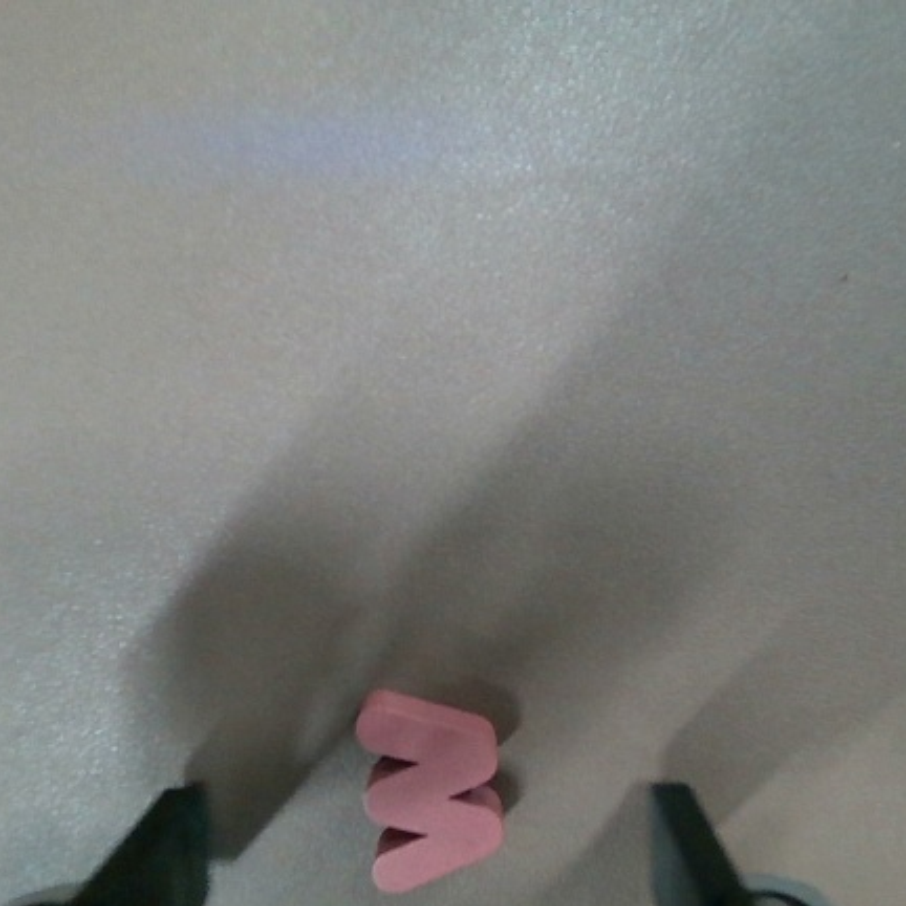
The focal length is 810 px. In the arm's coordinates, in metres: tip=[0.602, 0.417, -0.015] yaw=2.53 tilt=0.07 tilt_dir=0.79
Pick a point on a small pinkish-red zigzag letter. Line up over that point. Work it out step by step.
Small pinkish-red zigzag letter: pixel (433, 806)
Spot straight below the gripper: (429, 802)
Gap right in the image ≈ 0.001 m
Gap up in the image ≈ 0.008 m
Image right, in the arm's axes = (cos(yaw), sin(yaw)) = (cos(2.53), sin(2.53)) = (-0.819, 0.574)
Image up, in the arm's axes = (-sin(yaw), cos(yaw)) = (-0.574, -0.819)
Move = gap right × image right + gap up × image up = 0.001 × (-0.819, 0.574) + 0.008 × (-0.574, -0.819) = (-0.005, -0.006) m
New position = tip + move = (0.602, 0.417) + (-0.005, -0.006) = (0.597, 0.411) m
Length of the move = √((-0.005)² + (-0.006)²) = 0.008 m
Already lined up (within 0.02 m)? 0.008 < 0.02, so yes
